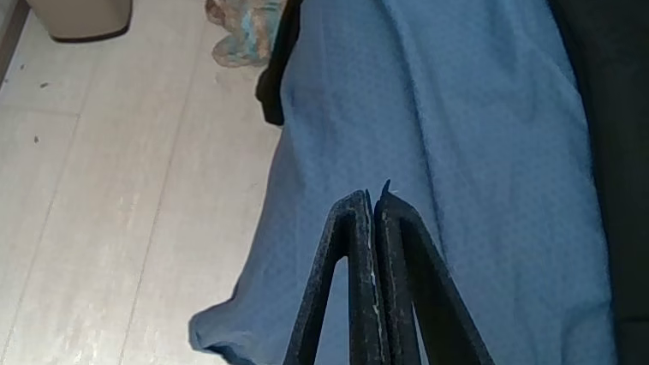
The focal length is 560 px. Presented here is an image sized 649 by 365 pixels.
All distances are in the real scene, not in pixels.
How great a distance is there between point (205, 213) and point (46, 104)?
0.413 m

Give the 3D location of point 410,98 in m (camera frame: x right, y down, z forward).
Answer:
(0.067, -0.065, 0.449)

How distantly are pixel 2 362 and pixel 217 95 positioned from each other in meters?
0.642

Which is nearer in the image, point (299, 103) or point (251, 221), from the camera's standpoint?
point (299, 103)

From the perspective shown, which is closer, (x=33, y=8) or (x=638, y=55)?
(x=638, y=55)

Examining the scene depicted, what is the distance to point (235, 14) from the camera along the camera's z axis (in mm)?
1207

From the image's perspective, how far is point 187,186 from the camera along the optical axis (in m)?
1.083

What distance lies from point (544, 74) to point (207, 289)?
2.397ft

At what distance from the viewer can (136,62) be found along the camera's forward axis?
3.916 ft

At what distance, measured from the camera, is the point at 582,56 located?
0.450 m

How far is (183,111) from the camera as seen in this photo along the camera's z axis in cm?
115.0

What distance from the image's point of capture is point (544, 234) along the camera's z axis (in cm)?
40.8

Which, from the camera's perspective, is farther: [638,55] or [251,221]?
[251,221]

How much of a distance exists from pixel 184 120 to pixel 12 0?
1.466ft

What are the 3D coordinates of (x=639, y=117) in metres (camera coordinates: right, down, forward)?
(0.237, -0.048, 0.426)

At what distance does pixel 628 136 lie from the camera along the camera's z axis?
42.1cm

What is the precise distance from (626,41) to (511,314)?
0.238 m

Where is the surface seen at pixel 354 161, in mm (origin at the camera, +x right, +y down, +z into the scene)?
(22, -15, 435)

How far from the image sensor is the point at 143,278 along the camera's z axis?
1.011 meters

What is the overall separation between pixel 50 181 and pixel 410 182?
893 mm

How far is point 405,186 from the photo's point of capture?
16.65 inches
